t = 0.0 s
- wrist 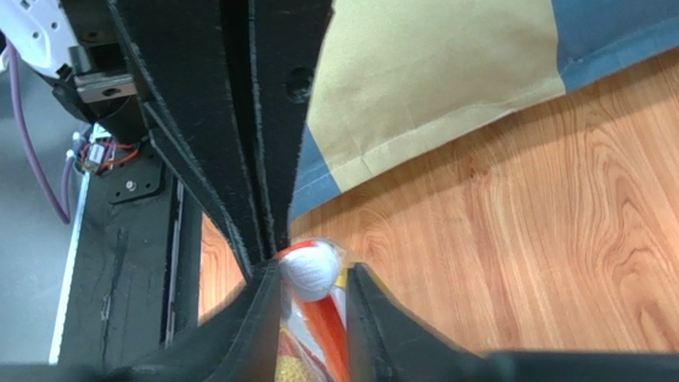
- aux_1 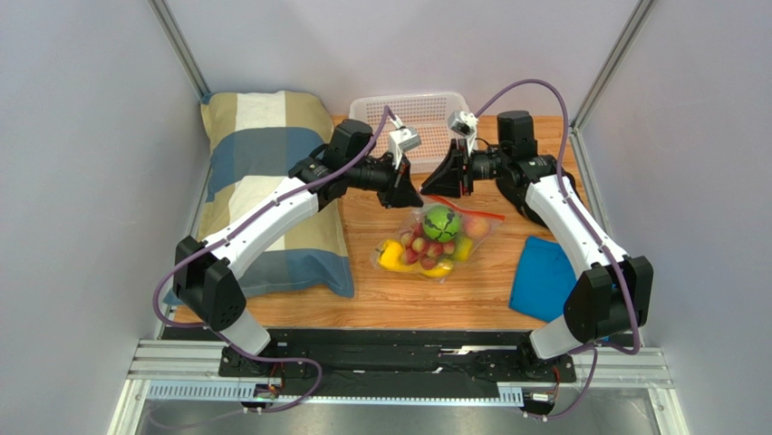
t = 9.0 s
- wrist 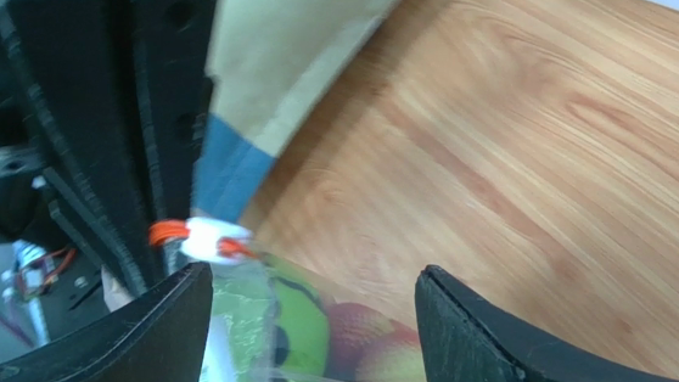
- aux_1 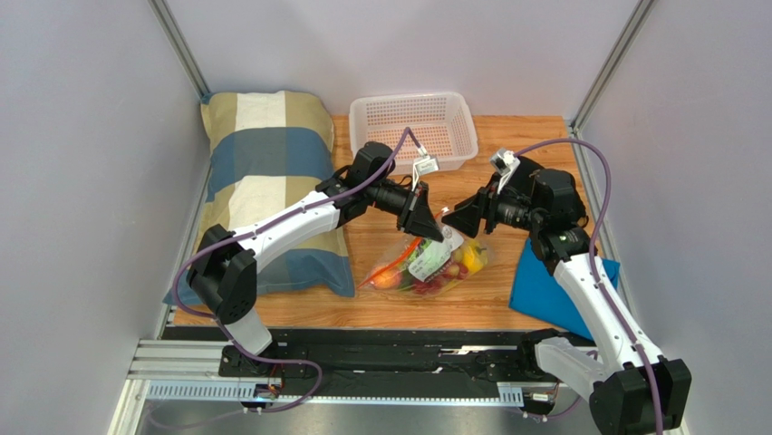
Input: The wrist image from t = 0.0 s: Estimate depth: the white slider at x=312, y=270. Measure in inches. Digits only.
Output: 5.8
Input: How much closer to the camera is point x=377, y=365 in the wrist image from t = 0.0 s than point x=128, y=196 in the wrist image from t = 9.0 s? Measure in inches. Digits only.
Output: 2.8
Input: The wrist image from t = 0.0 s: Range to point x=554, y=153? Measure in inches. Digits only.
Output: 17.8
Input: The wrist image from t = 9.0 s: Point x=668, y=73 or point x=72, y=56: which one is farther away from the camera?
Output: point x=668, y=73
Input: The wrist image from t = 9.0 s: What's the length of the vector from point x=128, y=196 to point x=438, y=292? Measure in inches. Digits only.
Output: 3.6
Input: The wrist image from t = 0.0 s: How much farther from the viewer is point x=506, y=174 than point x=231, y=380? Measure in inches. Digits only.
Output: 15.3
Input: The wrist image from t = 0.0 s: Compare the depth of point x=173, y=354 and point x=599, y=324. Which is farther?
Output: point x=599, y=324
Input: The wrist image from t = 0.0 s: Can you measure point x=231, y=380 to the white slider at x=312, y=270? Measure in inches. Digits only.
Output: 3.2
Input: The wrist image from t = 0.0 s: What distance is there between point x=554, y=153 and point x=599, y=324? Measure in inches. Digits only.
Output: 5.8
